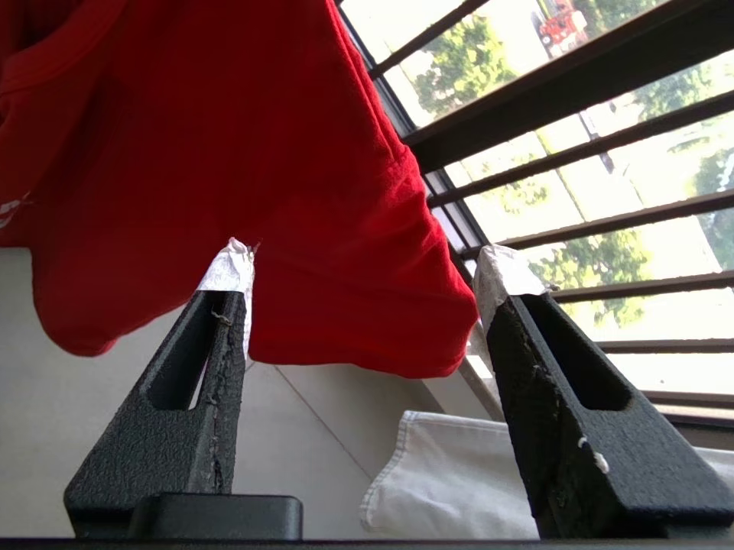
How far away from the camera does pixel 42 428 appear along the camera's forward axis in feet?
2.59

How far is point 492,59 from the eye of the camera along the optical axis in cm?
87.5

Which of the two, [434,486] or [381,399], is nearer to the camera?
[434,486]

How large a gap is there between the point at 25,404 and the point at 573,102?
3.328 feet

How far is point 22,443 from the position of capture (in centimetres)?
76.8

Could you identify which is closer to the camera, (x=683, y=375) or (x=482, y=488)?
(x=482, y=488)

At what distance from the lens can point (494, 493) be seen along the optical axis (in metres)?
0.59

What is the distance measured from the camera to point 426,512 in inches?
23.89

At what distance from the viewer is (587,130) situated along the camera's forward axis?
2.740 ft

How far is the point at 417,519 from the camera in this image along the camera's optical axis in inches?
23.83

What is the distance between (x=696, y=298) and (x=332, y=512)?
2.531 ft

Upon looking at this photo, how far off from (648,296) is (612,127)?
1.048 feet

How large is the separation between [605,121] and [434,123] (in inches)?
10.62

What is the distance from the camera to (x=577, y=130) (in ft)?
2.77

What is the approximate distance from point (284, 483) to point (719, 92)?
93.5 centimetres

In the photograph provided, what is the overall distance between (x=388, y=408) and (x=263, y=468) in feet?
1.08

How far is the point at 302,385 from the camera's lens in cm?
98.9

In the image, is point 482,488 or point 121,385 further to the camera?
point 121,385

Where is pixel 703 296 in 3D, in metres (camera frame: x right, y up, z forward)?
(0.568, -0.036, 0.879)

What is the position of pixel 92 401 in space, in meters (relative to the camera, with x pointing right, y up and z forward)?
(-0.493, -0.228, 0.845)

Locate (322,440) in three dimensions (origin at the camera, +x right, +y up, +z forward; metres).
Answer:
(-0.093, -0.336, 0.997)
